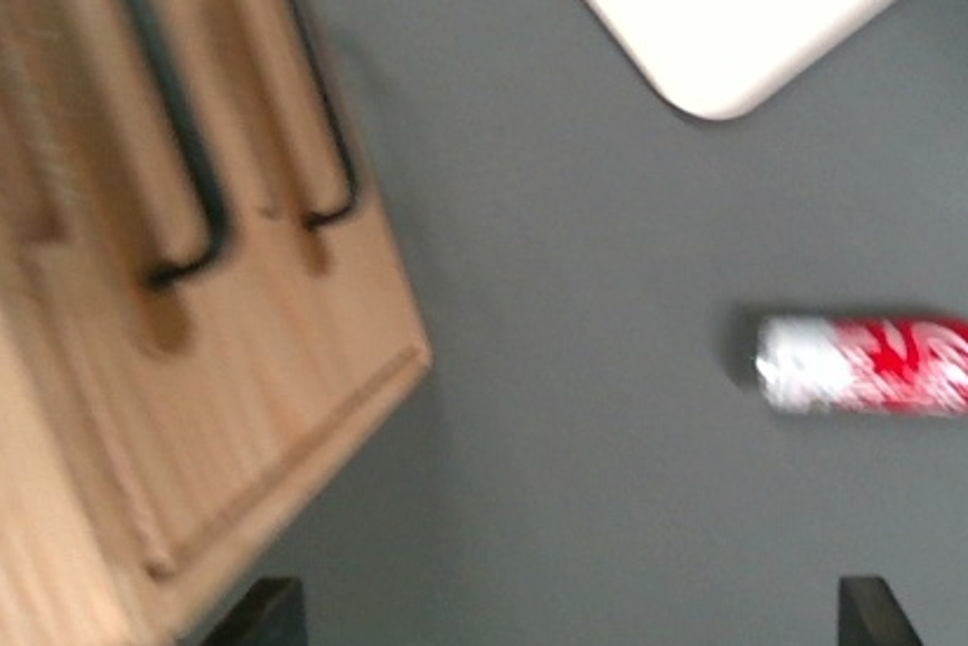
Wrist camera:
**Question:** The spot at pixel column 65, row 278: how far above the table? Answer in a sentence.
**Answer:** Its height is 31cm.

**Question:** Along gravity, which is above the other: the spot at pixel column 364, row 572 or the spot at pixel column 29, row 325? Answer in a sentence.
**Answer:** It's the spot at pixel column 29, row 325.

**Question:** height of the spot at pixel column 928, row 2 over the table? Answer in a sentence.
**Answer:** It's 0cm up.

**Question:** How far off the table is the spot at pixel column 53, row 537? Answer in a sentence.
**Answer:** It's 33cm up.

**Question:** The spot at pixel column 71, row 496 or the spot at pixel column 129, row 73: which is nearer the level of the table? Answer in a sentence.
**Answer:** The spot at pixel column 129, row 73 is lower.

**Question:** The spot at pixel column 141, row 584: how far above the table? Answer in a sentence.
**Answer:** It's 32cm up.

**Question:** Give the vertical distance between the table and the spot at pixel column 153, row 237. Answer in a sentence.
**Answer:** It's 27cm up.

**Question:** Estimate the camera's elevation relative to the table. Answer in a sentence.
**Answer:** It's 55cm up.

